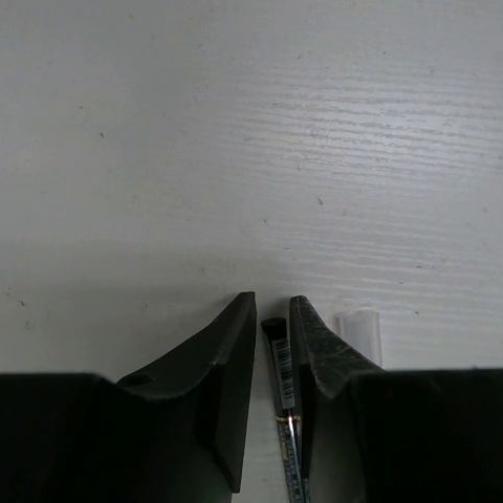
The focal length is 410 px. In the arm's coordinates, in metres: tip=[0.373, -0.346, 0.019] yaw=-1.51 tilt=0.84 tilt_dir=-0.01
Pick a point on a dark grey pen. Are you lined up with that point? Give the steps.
Dark grey pen: pixel (278, 348)
Spot straight below the gripper: (270, 300)
Offset right in the picture ≈ 0.003 m
Offset up in the picture ≈ -0.017 m
Picture right, in the arm's axes = (cos(yaw), sin(yaw)) = (cos(-1.51), sin(-1.51)) = (0.061, -0.998)
Picture up, in the arm's axes = (-sin(yaw), cos(yaw)) = (0.998, 0.061)
Move = offset right × picture right + offset up × picture up = 0.003 × (0.061, -0.998) + (-0.017) × (0.998, 0.061) = (-0.017, -0.004) m
Target = tip + move = (0.373, -0.346) + (-0.017, -0.004) = (0.356, -0.350) m
Length of the move = √((-0.017)² + (-0.004)²) = 0.017 m
Lined up (within 0.02 m)? 0.017 < 0.02, so yes
